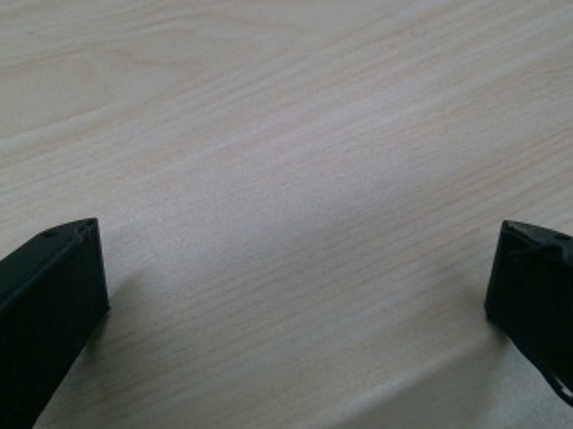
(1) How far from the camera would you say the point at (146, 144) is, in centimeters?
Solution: Approx. 11.9 cm
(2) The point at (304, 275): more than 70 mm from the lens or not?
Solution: Yep
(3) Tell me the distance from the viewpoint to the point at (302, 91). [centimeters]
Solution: Approx. 13.0 cm
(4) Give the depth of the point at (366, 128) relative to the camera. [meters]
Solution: Approx. 0.125 m
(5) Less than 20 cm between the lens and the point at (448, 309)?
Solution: Yep
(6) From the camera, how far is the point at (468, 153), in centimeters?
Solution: Approx. 12.3 cm
